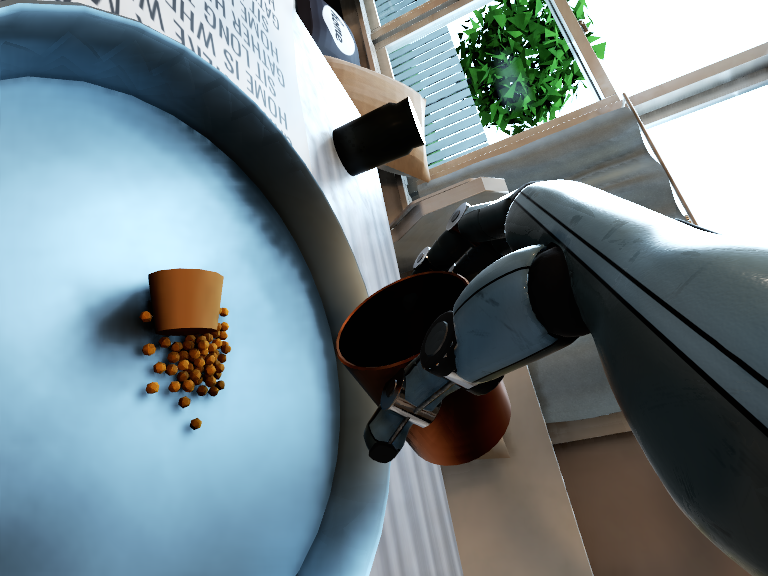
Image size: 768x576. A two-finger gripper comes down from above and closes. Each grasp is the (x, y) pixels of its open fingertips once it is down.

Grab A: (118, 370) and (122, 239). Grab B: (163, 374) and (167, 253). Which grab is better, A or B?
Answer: B

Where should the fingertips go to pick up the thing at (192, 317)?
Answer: [[167, 373], [168, 254]]

